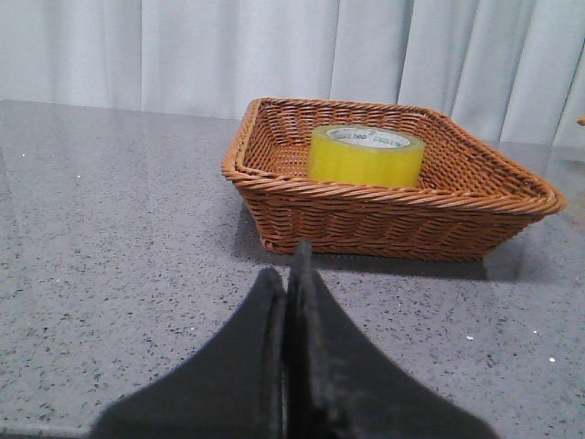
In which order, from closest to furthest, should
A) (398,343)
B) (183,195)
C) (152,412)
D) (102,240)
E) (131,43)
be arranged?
1. (152,412)
2. (398,343)
3. (102,240)
4. (183,195)
5. (131,43)

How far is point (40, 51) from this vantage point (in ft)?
2.369

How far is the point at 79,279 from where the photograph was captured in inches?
11.29

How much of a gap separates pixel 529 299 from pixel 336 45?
52.5 cm

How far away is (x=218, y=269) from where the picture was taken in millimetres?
309

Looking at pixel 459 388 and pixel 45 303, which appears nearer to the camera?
pixel 459 388

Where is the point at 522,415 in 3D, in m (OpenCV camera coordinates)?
(0.107, 0.101, 0.210)

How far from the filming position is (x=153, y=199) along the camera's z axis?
0.414 metres

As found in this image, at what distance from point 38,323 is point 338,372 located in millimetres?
233

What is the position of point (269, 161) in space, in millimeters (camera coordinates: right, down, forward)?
(-26, -41, 492)

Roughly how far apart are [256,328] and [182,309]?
0.196m

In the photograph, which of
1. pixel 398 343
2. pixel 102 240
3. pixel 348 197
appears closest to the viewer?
pixel 398 343

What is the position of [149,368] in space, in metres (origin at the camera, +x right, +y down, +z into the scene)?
(-0.070, 0.082, 0.220)

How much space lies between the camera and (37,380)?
0.681ft

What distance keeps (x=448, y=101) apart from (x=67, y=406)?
0.717 metres

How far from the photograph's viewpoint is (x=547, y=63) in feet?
2.409

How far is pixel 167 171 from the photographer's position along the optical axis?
49.0 centimetres

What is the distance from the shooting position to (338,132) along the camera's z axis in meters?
0.468

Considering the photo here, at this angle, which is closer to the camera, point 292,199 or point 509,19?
point 292,199

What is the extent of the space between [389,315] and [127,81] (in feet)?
2.073

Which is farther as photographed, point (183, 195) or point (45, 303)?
point (183, 195)

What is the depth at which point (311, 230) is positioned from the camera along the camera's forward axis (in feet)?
1.031

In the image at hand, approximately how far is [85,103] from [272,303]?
76.9 cm
